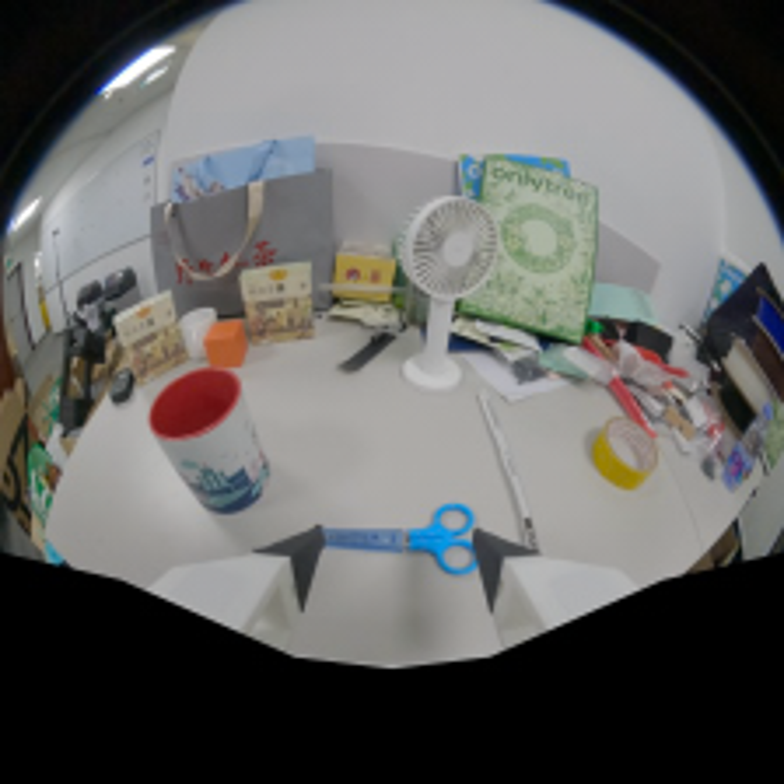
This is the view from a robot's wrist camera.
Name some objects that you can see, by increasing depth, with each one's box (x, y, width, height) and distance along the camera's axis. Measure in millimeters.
- blue scissors: [322, 504, 154, 70]; 210 mm
- white pen: [480, 388, 59, 165]; 215 mm
- white mug: [150, 368, 120, 146]; 241 mm
- white handheld fan: [402, 196, 98, 196]; 264 mm
- yellow tape roll: [592, 416, 66, 74]; 282 mm
- small beige box: [116, 290, 73, 95]; 322 mm
- gray gift bag: [150, 168, 186, 150]; 349 mm
- orange cube: [203, 318, 45, 50]; 349 mm
- white cup: [178, 308, 39, 52]; 351 mm
- small beige box: [242, 262, 73, 81]; 383 mm
- green paper bag: [458, 154, 140, 189]; 406 mm
- yellow box: [332, 252, 64, 49]; 451 mm

